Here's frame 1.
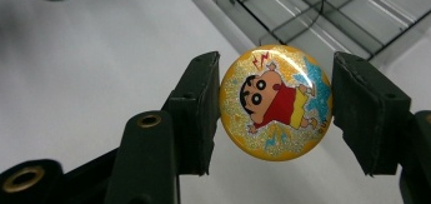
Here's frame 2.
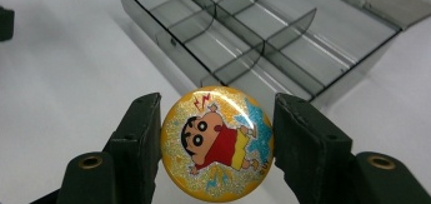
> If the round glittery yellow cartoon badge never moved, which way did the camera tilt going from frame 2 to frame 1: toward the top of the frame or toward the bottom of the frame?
toward the bottom of the frame
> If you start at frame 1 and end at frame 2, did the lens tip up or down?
up
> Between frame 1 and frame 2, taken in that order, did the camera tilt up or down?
up
